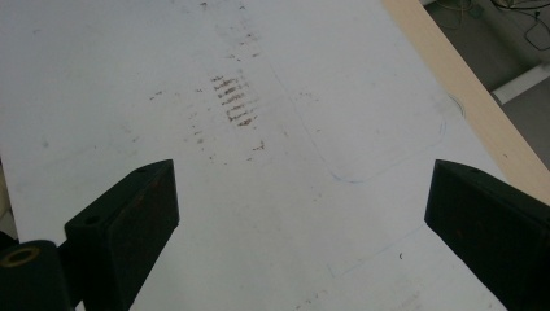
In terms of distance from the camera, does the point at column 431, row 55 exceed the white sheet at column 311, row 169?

Yes.

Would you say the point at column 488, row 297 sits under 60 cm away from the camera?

Yes.

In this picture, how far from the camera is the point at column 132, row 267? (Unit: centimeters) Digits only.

7.0

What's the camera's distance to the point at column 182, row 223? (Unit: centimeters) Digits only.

28.1

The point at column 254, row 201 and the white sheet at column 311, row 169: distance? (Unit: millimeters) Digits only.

74

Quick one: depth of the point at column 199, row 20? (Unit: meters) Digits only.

0.364

